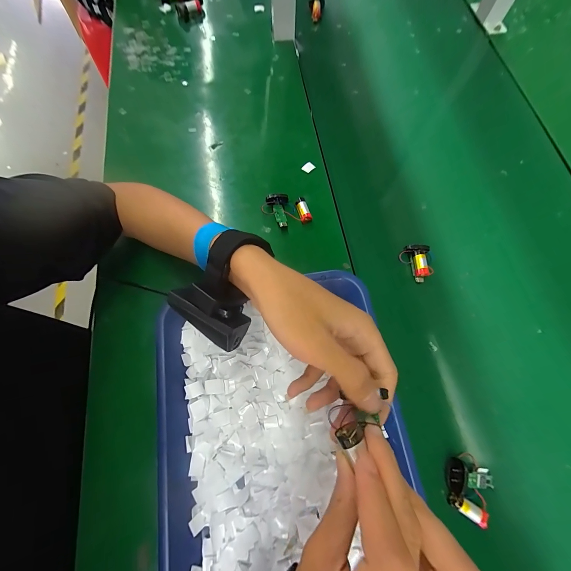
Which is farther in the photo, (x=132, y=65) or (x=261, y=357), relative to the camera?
(x=132, y=65)

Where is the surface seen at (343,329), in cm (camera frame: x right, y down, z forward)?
(3.9, 3.0, 18.4)

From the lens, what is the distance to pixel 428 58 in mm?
569

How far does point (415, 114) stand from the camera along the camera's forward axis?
0.613 meters

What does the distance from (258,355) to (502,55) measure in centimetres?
74.2

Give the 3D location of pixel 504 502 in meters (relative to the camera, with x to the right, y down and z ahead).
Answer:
(0.388, 0.383, 0.484)

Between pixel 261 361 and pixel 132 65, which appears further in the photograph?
pixel 132 65

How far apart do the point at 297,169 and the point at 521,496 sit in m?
0.674

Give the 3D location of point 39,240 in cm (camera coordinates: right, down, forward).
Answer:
(-23.2, -4.2, 25.6)

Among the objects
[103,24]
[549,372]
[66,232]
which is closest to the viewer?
[66,232]

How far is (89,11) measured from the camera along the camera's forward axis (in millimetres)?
885

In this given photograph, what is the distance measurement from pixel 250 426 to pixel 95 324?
0.749ft

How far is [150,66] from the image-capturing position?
1.614 ft

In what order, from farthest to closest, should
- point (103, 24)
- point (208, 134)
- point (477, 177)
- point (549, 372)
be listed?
point (103, 24) > point (477, 177) > point (549, 372) > point (208, 134)

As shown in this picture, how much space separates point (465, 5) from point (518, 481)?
0.969 m

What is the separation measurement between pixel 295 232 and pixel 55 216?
0.274 metres

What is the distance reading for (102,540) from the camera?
10.69 inches

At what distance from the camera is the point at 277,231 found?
0.398 m

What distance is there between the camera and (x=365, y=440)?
16.3 centimetres

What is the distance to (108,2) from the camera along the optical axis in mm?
814

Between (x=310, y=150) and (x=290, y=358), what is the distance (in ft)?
1.088

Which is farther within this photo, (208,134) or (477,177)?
(477,177)

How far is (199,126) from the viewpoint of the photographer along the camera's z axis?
0.451m
